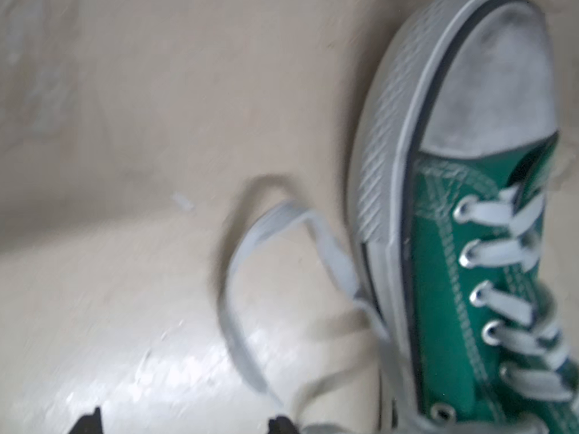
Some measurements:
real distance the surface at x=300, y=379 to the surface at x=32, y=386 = 11.8 centimetres
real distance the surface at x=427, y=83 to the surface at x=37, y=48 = 13.5 centimetres
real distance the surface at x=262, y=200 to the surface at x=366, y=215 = 4.3 centimetres
